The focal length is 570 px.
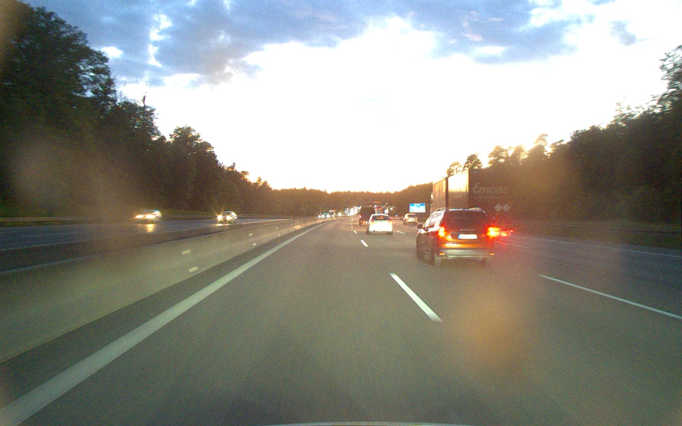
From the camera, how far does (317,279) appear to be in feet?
43.5

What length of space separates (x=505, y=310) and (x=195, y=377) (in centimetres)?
546

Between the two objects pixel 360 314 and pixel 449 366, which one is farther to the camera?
pixel 360 314

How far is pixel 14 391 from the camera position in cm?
494

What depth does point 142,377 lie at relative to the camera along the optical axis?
17.4 feet

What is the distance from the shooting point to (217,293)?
35.3 ft

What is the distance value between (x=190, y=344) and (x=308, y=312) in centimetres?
249

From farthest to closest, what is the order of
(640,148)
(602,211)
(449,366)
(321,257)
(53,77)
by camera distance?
(53,77)
(640,148)
(602,211)
(321,257)
(449,366)

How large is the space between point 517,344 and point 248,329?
11.2 feet

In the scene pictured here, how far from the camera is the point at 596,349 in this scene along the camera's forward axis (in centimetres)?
657

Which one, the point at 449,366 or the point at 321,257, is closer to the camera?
the point at 449,366

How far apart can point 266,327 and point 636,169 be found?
67.7 metres

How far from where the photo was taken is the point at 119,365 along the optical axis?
5717 mm

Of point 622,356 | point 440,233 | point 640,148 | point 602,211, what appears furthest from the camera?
point 640,148

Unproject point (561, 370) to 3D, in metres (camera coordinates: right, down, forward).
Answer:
(2.15, 1.54, 5.74)

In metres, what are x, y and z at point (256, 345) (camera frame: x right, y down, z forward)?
(-1.04, 1.50, 6.64)

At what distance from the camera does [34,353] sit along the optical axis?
618 centimetres

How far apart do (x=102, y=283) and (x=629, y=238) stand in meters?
31.5

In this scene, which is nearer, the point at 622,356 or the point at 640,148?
the point at 622,356

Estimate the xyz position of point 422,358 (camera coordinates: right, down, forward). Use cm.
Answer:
(81, 152, 613)

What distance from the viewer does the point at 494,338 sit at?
715 cm

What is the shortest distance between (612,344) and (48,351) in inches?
255

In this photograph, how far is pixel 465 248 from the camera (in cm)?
1484
